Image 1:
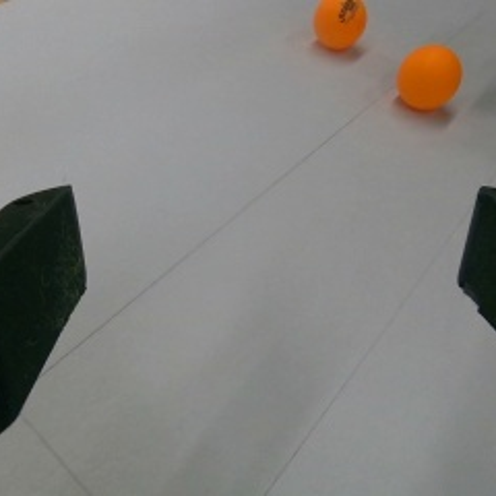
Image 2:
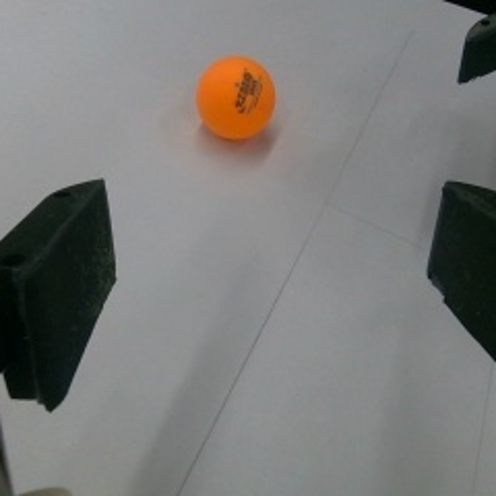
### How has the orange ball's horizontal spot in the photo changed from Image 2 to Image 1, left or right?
Right

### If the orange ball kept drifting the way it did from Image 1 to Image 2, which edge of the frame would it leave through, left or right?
Left

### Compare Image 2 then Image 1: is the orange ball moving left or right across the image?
Right

